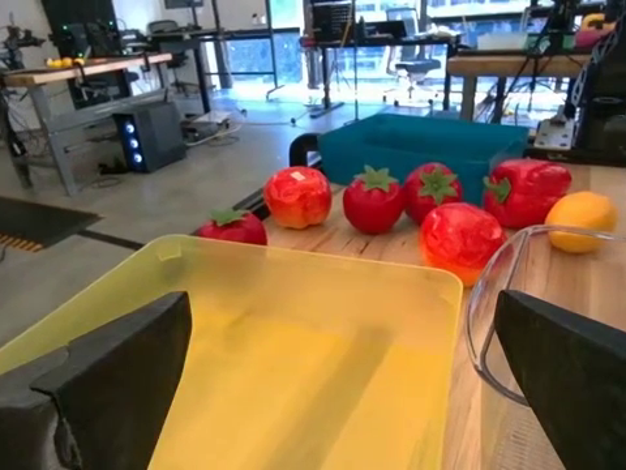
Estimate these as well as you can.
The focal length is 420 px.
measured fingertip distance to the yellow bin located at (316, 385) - 20.4 cm
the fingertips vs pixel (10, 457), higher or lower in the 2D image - higher
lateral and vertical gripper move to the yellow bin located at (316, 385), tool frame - 0.2 cm to the left, 14.2 cm down
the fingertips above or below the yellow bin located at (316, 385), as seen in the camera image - above
